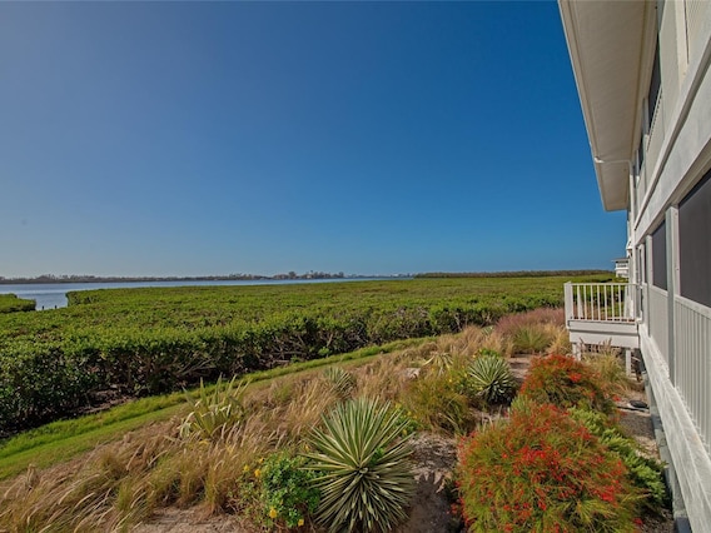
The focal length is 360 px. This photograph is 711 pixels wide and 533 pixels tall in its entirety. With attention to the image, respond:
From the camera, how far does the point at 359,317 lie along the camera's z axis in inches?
464

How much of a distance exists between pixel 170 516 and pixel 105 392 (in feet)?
16.7

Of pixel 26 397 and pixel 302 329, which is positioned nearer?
pixel 26 397

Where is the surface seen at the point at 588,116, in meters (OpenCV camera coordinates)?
(4.61, -2.95, 6.98)

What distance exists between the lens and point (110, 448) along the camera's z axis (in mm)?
4054

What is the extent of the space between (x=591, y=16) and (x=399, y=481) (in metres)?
6.03

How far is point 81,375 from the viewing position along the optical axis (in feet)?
20.7

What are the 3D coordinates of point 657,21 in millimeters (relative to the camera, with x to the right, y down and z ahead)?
(3884, -3140, 4533)

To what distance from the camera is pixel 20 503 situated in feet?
10.1

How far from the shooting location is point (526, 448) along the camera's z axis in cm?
282

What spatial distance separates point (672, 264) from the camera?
362cm

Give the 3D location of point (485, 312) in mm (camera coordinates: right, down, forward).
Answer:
(5056, 1793, 13849)

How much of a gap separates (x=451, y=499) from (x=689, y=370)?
2.45 meters

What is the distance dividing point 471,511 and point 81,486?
3558 millimetres

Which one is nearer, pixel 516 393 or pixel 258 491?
pixel 258 491

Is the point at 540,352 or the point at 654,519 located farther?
the point at 540,352

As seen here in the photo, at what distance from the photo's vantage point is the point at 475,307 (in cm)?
1370

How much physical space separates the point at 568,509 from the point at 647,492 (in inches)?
65.6

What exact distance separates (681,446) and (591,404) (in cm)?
245

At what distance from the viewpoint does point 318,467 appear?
3.35 m

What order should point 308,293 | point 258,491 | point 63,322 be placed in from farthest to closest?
point 308,293, point 63,322, point 258,491

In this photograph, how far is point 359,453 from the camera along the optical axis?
3393 millimetres

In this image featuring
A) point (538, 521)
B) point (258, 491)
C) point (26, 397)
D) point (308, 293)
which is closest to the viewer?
point (538, 521)
